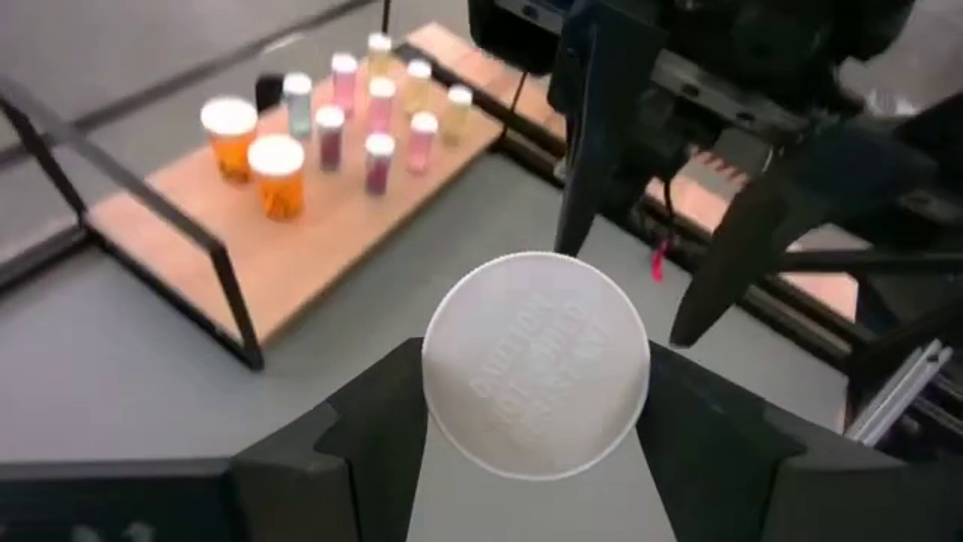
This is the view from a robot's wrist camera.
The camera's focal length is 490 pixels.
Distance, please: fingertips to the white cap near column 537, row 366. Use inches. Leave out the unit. 0.7
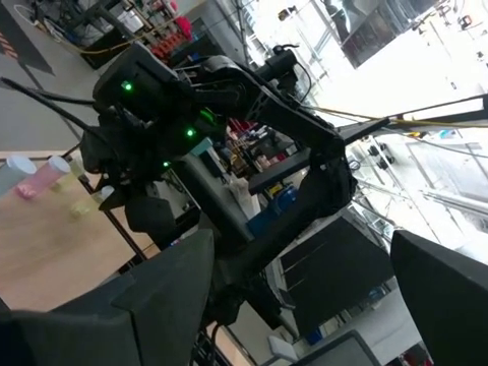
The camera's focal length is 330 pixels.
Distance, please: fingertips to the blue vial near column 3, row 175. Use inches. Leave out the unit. 14.6
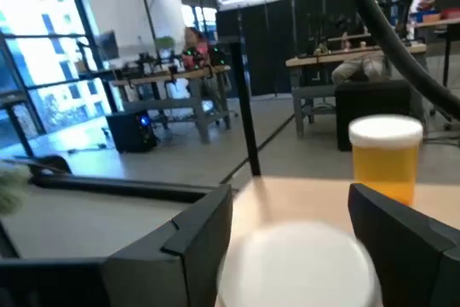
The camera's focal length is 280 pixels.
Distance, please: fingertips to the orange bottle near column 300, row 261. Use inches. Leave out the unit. 1.4
